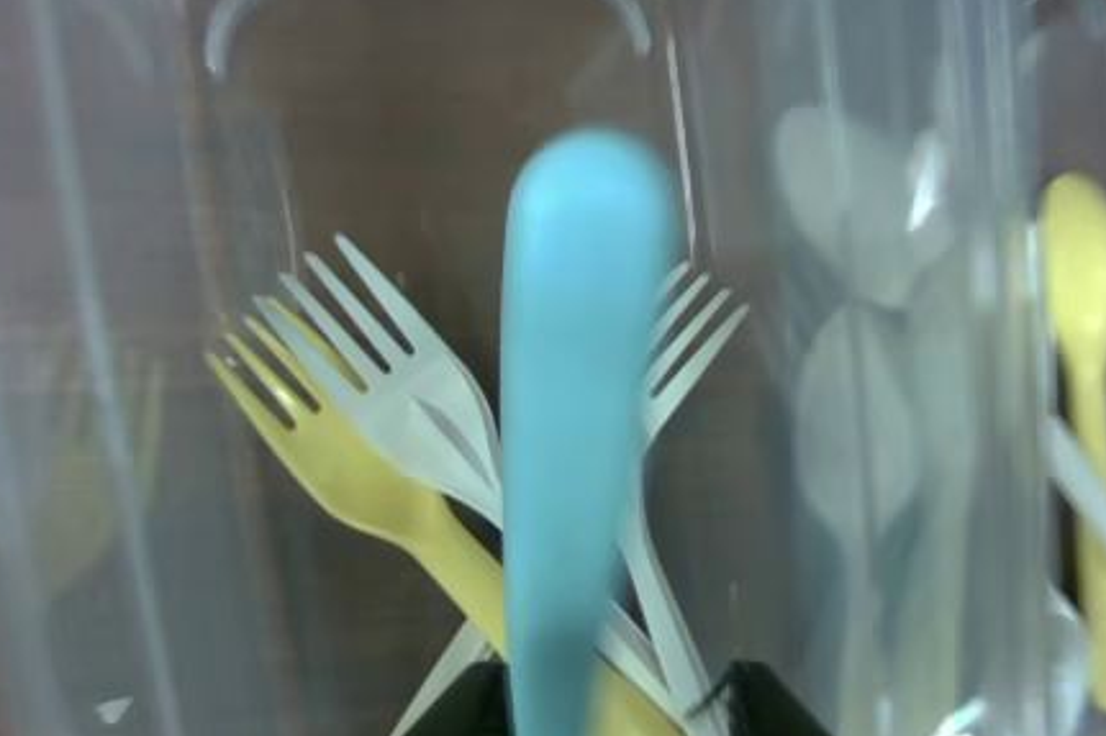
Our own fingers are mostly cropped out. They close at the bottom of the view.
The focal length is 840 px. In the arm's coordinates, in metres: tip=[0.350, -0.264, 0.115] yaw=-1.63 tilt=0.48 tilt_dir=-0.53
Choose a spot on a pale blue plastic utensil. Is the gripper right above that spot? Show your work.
Pale blue plastic utensil: pixel (565, 452)
Spot straight below the gripper: (518, 532)
Offset right in the image ≈ 0.012 m
Offset up in the image ≈ 0.020 m
Image right, in the arm's axes = (cos(yaw), sin(yaw)) = (cos(-1.63), sin(-1.63)) = (-0.059, -0.998)
Image up, in the arm's axes = (-sin(yaw), cos(yaw)) = (0.998, -0.059)
Move = offset right × image right + offset up × image up = 0.012 × (-0.059, -0.998) + 0.020 × (0.998, -0.059) = (0.019, -0.013) m
Target = tip + move = (0.350, -0.264) + (0.019, -0.013) = (0.369, -0.277) m
Length of the move = √(0.019² + (-0.013)²) = 0.023 m
Lined up (within 0.02 m)? 0.023 ≥ 0.02, so no
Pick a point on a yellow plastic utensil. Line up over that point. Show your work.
Yellow plastic utensil: pixel (365, 493)
Spot straight below the gripper: (518, 532)
Offset right in the image ≈ -0.035 m
Offset up in the image ≈ 0.011 m
Image right, in the arm's axes = (cos(yaw), sin(yaw)) = (cos(-1.63), sin(-1.63)) = (-0.059, -0.998)
Image up, in the arm's axes = (-sin(yaw), cos(yaw)) = (0.998, -0.059)
Move = offset right × image right + offset up × image up = -0.035 × (-0.059, -0.998) + 0.011 × (0.998, -0.059) = (0.013, 0.034) m
Target = tip + move = (0.350, -0.264) + (0.013, 0.034) = (0.363, -0.230) m
Length of the move = √(0.013² + 0.034²) = 0.036 m
Already lined up (within 0.02 m)? 0.036 ≥ 0.02, so no
